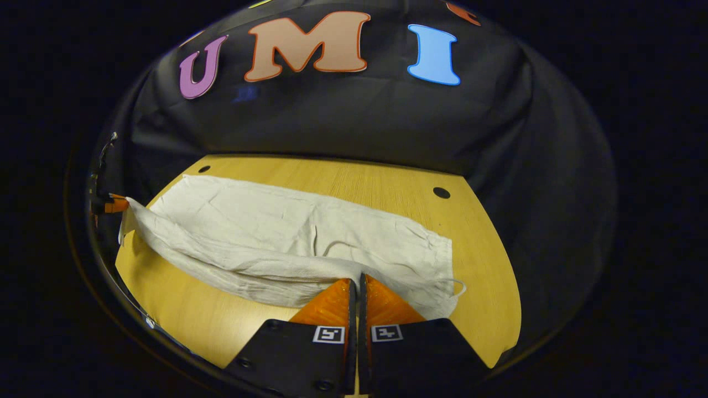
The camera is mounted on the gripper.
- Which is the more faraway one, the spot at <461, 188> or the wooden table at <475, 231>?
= spot at <461, 188>
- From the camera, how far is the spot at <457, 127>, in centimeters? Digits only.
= 43.0
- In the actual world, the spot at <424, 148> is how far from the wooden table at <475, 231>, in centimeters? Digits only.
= 32.0
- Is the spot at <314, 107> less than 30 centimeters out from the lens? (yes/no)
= no
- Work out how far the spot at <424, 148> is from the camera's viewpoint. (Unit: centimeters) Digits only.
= 50.3
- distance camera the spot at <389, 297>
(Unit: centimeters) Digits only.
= 10.7
